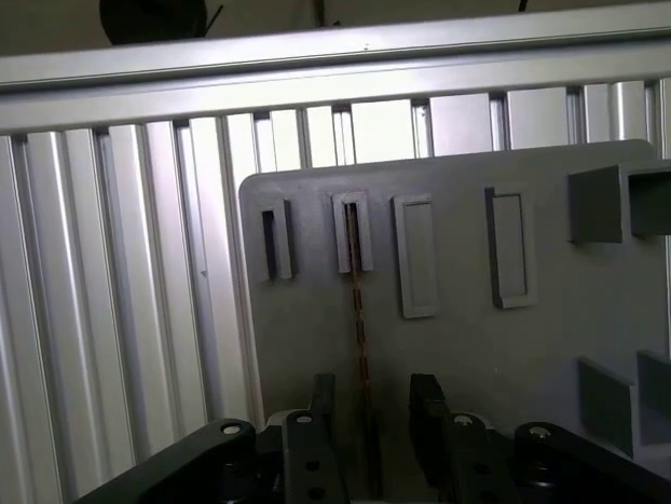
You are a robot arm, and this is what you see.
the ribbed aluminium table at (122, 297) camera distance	216 mm.
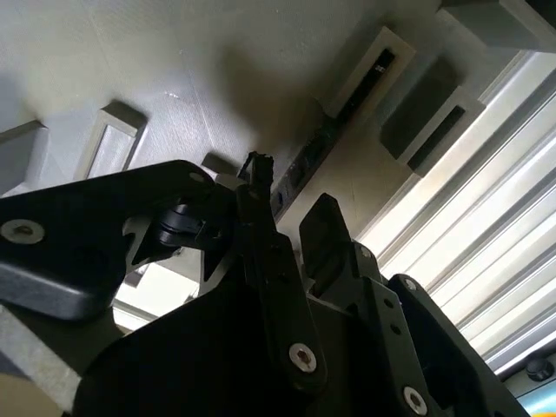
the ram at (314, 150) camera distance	146 mm.
